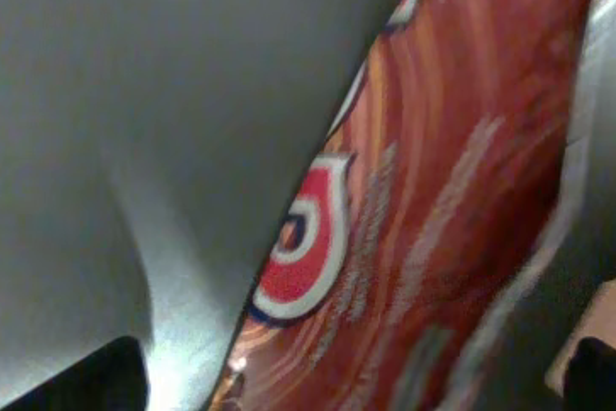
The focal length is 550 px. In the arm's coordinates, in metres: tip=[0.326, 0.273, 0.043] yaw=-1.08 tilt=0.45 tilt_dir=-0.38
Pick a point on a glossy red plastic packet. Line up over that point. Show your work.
Glossy red plastic packet: at (403, 242)
Spot straight below the gripper: (335, 350)
Offset right in the image ≈ 0.012 m
Offset up in the image ≈ 0.020 m
Image right, in the arm's axes = (cos(yaw), sin(yaw)) = (cos(-1.08), sin(-1.08)) = (0.471, -0.882)
Image up, in the arm's axes = (-sin(yaw), cos(yaw)) = (0.882, 0.471)
Move = offset right · image right + offset up · image up = 0.012 · (0.471, -0.882) + 0.020 · (0.882, 0.471) = (0.023, -0.001) m
New position = tip + move = (0.326, 0.273) + (0.023, -0.001) = (0.349, 0.272) m
Length of the move = √(0.023² + (-0.001)²) = 0.023 m
Already lined up (within 0.02 m)? 0.023 ≥ 0.02, so no
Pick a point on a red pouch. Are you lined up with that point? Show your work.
Red pouch: at (436, 191)
Spot straight below the gripper: (335, 350)
Offset right in the image ≈ 0.018 m
Offset up in the image ≈ 0.029 m
Image right, in the arm's axes = (cos(yaw), sin(yaw)) = (cos(-1.08), sin(-1.08)) = (0.471, -0.882)
Image up, in the arm's axes = (-sin(yaw), cos(yaw)) = (0.882, 0.471)
Move = offset right · image right + offset up · image up = 0.018 · (0.471, -0.882) + 0.029 · (0.882, 0.471) = (0.034, -0.002) m
New position = tip + move = (0.326, 0.273) + (0.034, -0.002) = (0.360, 0.271) m
Length of the move = √(0.034² + (-0.002)²) = 0.034 m
Lined up (within 0.02 m)? 0.034 ≥ 0.02, so no
